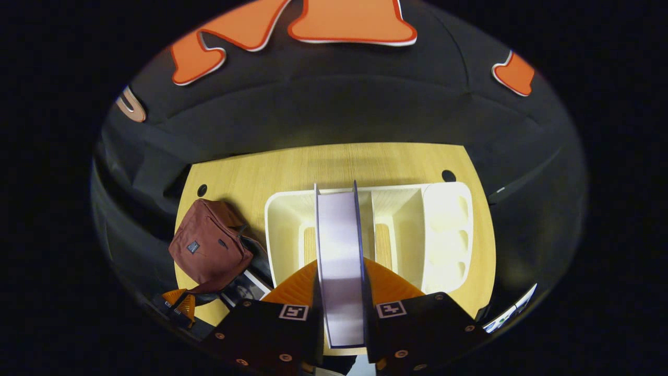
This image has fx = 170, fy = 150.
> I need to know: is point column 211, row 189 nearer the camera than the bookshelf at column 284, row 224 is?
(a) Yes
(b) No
(b)
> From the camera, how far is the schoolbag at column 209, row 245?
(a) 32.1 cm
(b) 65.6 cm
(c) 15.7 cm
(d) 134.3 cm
(a)
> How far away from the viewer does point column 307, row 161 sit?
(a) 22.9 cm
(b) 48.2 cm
(b)
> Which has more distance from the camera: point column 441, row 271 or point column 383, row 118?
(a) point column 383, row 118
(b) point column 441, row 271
(a)
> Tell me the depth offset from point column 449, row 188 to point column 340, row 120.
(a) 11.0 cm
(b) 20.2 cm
(a)
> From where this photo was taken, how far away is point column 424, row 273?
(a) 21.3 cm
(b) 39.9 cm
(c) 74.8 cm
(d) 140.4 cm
(a)
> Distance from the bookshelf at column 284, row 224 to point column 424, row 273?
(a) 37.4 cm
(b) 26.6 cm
(b)
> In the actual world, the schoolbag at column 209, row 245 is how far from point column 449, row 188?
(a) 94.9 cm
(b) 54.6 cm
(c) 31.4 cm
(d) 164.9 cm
(b)
